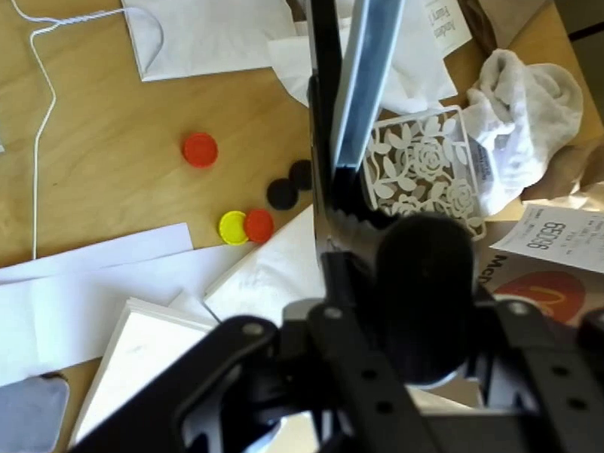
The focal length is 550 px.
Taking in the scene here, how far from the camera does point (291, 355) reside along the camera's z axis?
12.1 cm

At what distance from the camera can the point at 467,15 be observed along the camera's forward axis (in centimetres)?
64.6

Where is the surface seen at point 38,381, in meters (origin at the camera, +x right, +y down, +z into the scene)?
(-0.198, 0.117, 0.415)

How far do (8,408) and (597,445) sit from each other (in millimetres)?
426

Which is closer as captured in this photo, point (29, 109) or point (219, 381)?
point (219, 381)

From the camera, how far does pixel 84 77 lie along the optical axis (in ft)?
1.458

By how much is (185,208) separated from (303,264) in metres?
0.128

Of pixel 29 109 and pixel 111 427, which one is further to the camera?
pixel 29 109

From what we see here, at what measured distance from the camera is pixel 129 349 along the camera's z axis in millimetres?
442

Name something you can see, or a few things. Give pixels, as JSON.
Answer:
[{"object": "white wire hanger", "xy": [36, 195]}, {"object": "black rod", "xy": [323, 96]}]

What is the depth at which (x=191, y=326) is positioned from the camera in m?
0.466

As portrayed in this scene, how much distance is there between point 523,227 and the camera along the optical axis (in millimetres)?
593

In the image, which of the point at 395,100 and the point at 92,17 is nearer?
the point at 92,17

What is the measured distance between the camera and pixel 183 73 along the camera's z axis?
485 mm

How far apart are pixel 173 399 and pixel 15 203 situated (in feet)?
1.240

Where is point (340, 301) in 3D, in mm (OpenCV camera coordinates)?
(9, 19, 137)

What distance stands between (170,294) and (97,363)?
7.9 cm

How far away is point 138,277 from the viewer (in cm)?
45.9
